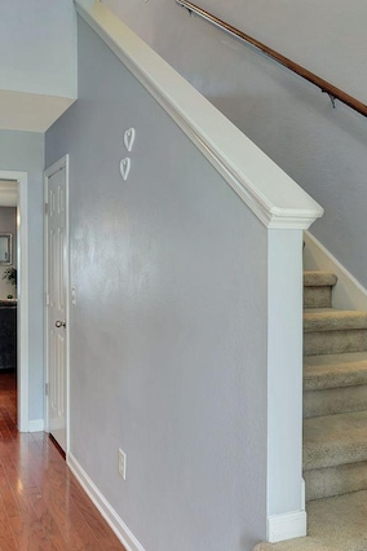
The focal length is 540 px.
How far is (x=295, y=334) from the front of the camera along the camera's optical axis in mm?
1590

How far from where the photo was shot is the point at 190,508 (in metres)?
2.01

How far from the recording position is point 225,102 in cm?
372

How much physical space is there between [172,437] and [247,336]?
2.35 ft

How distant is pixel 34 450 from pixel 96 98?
2520 millimetres

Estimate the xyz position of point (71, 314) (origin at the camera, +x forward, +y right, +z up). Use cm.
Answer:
(352, -74, -25)

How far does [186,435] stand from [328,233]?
139 centimetres

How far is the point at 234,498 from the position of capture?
1.75 meters

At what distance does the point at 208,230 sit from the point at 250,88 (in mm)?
1963

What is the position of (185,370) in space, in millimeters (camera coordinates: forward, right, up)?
(2049, 2, -354)

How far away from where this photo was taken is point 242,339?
1.68m

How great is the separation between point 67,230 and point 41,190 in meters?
0.90

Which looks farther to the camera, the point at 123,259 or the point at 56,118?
the point at 56,118

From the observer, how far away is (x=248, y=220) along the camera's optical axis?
162cm

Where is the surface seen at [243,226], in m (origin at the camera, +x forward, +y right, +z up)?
(1.65, 0.18, 0.15)

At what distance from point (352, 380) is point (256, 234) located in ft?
3.28

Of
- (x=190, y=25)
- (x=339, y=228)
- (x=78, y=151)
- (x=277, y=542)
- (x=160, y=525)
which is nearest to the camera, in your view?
(x=277, y=542)

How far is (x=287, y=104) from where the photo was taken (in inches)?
123

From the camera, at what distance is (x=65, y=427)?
12.4 ft

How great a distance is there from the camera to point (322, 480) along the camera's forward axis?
1.92 m

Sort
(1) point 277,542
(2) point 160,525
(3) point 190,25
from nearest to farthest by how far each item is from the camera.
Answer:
(1) point 277,542
(2) point 160,525
(3) point 190,25

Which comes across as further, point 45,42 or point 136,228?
point 45,42

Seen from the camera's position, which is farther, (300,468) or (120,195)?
(120,195)
